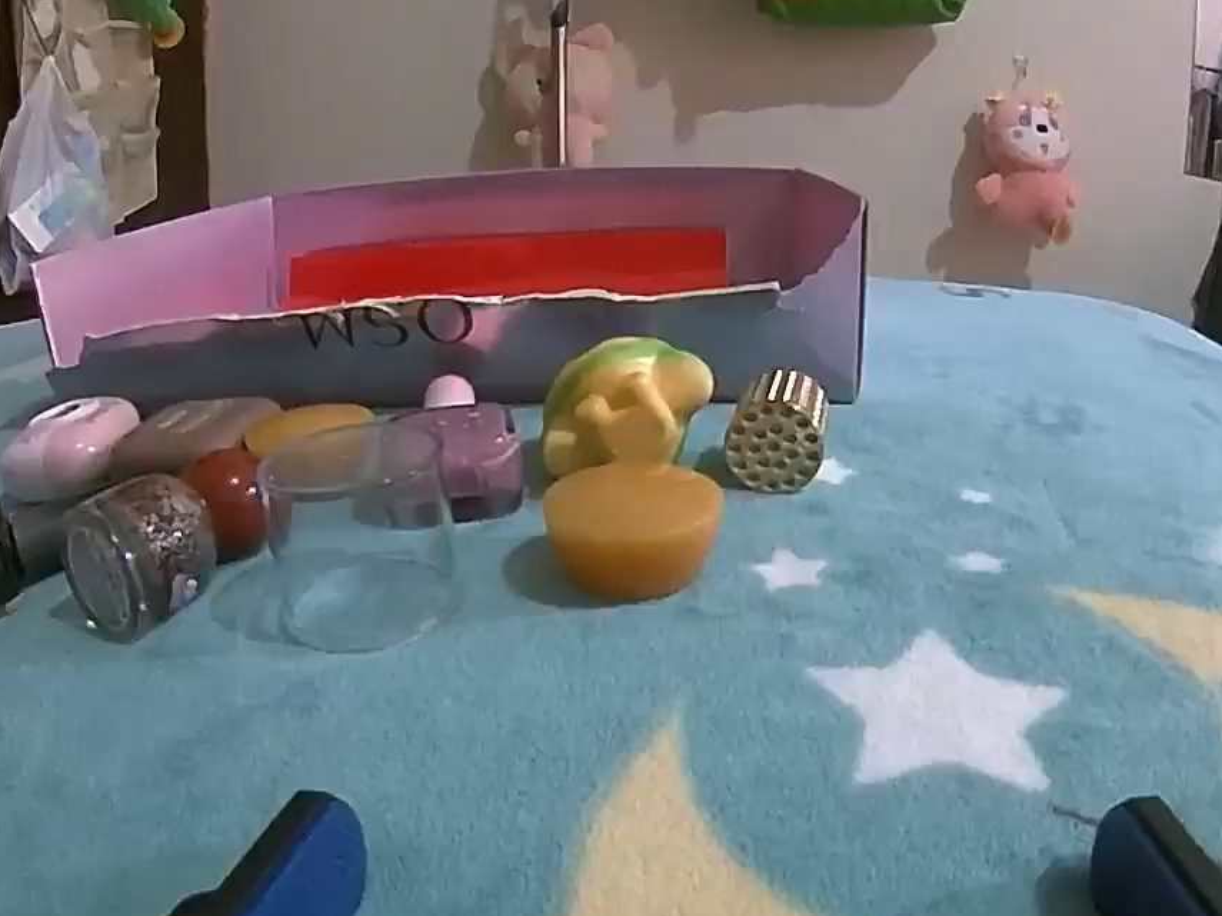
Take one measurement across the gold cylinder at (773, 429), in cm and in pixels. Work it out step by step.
True size: about 2.5 cm
Edge pixels: (726, 425), (824, 435)
Apparent size = sqrt((824 - 726)^2 + (435 - 425)^2) = 99 px
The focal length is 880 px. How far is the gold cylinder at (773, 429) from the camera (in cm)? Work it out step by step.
Depth = focal length * true size / apparent size = 880 * 2.5 / 99 = 22.2 cm
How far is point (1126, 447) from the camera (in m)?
0.260
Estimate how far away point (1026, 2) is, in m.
1.178
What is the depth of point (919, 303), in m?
0.453
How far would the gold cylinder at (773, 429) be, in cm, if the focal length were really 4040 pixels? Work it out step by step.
Depth = focal length * true size / apparent size = 4040 * 2.5 / 99 = 102.0 cm
